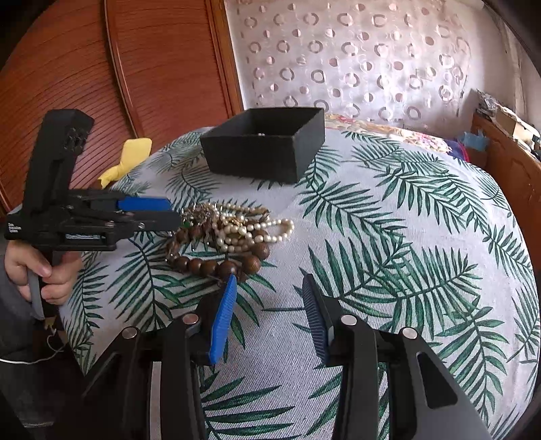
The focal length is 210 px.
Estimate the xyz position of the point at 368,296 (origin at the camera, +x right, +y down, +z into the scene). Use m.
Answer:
(0.066, 0.046, 0.123)

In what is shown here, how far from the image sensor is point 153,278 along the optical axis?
16.1 centimetres

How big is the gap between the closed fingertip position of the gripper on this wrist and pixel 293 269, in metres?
0.03

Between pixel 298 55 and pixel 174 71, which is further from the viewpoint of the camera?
pixel 298 55

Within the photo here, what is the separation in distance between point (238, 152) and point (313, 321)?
0.640 feet

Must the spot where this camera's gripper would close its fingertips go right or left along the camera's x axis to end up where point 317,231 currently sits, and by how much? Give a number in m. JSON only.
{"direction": "right", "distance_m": 0.039}

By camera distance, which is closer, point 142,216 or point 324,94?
point 142,216

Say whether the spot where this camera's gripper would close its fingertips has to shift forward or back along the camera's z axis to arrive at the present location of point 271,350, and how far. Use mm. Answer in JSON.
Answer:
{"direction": "back", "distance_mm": 19}

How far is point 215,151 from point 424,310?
0.27 m

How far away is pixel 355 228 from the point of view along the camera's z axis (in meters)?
0.17

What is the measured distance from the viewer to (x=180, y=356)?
51mm

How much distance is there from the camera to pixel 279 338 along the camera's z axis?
0.377ft

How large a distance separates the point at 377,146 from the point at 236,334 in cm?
31.2

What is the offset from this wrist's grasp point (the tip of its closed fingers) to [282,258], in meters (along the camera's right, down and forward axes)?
(0.009, -0.014, 0.029)

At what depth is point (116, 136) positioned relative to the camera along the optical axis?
2.219ft

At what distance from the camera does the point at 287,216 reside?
0.19 metres

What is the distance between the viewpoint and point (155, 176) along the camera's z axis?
12.28 inches

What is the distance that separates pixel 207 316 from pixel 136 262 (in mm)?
149

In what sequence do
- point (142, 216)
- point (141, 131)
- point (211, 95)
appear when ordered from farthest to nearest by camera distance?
1. point (211, 95)
2. point (141, 131)
3. point (142, 216)

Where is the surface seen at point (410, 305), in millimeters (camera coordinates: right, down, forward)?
(96, 52, 111)

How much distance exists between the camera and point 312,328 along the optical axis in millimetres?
88

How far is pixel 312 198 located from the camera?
8.02 inches

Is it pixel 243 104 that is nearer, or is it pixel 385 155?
pixel 385 155

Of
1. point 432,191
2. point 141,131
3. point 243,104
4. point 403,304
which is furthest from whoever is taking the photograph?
point 243,104

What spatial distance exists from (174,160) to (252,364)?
35.6 cm

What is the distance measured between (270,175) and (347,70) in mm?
1961

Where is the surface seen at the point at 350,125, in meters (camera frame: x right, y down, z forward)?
(0.506, -0.644, 1.118)
